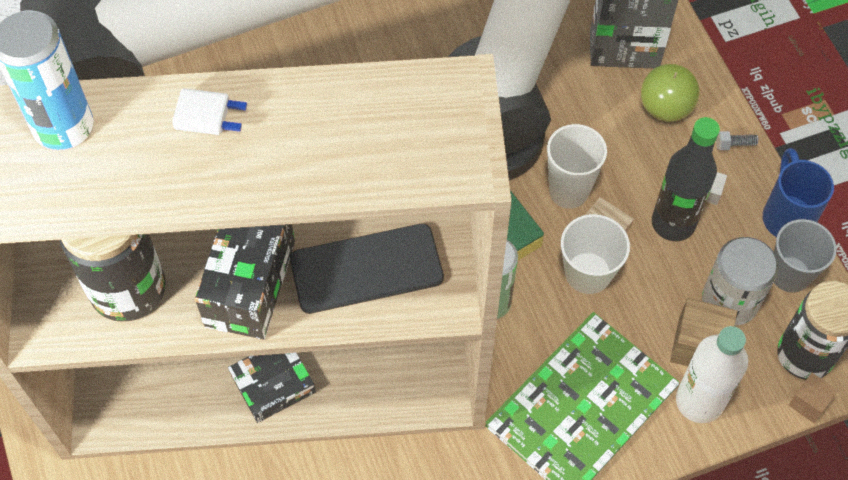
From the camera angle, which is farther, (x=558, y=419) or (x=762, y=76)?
(x=762, y=76)

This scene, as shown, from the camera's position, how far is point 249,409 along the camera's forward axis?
163.3 cm

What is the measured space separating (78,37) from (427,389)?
597 millimetres

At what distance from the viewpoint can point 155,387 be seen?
1.65 metres

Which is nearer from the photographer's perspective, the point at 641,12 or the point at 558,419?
the point at 558,419

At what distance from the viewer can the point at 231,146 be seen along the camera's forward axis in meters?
1.16

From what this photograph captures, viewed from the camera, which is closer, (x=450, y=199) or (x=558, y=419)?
(x=450, y=199)

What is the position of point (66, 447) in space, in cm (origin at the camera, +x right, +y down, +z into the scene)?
(-42.4, 24.6, 158.7)

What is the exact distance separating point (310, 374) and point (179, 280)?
11.89 inches

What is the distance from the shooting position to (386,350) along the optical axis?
167.1 centimetres

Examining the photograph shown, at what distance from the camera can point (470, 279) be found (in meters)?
1.41

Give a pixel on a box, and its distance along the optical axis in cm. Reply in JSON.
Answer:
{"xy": [271, 383], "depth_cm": 161.9}

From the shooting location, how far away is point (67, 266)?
1.41 metres

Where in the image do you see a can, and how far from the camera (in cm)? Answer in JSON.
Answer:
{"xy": [741, 277], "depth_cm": 161.1}

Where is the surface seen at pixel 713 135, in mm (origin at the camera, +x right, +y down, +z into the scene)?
(338, -122, 1562)

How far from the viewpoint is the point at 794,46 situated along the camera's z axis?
2.75 meters

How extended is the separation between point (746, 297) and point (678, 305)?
11.4 centimetres

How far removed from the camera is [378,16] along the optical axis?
1.93 m

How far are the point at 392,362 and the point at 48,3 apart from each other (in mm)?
595
